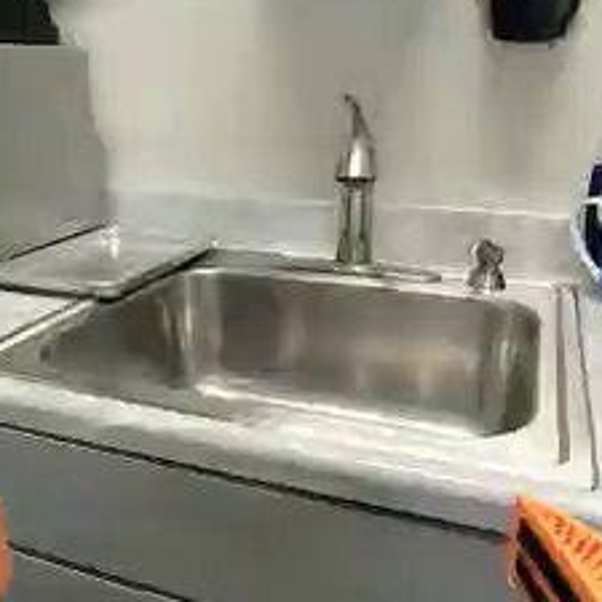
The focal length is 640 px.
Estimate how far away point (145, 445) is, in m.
0.56
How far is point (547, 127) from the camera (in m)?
0.85
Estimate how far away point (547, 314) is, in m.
0.76
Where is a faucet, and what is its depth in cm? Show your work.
Pixel: (354, 169)
Opposite edges: (355, 100), (355, 266)
Span in pixels = 266 - 100 = 166 px
Real span: about 23.1 cm
Depth = focal length * real span / span in pixels = 640 * 23.1 / 166 = 89.1 cm
